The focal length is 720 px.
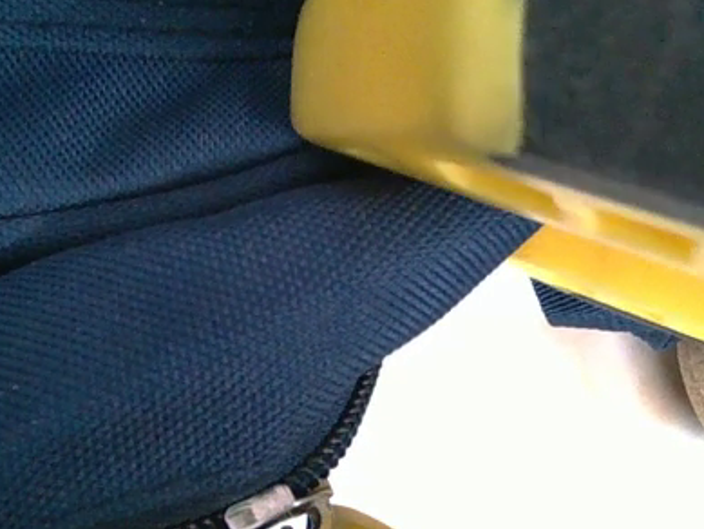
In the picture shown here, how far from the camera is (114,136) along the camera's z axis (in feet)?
0.295

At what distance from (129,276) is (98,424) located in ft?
0.056

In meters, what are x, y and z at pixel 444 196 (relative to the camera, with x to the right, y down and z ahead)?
(0.010, -0.008, 0.083)

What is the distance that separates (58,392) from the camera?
0.074 m

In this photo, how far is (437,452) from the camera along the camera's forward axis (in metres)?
0.181

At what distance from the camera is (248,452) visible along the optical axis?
76 mm

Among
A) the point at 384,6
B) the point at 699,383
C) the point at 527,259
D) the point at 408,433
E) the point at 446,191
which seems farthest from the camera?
the point at 699,383

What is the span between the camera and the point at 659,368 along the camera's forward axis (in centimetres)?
21.8

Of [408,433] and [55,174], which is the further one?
[408,433]

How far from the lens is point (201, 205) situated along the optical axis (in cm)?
9.1

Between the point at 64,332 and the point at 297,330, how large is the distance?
0.026 meters

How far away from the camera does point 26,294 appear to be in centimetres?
7.9

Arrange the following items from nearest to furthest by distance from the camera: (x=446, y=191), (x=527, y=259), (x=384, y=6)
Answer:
(x=384, y=6) → (x=446, y=191) → (x=527, y=259)

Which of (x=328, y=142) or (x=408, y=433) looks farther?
(x=408, y=433)

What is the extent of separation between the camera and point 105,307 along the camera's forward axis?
78mm

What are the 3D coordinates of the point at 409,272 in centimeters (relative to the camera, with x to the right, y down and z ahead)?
(0.6, 0.1, 8.3)

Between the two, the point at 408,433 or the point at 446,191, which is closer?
the point at 446,191

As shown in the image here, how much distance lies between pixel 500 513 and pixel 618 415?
0.158 ft

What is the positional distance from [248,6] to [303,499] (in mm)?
66

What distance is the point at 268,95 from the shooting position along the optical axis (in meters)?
0.096

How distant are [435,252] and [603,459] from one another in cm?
14.8

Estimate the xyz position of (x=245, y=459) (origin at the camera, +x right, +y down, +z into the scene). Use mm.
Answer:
(-12, 21, 76)

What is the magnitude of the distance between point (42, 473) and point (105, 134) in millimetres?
43
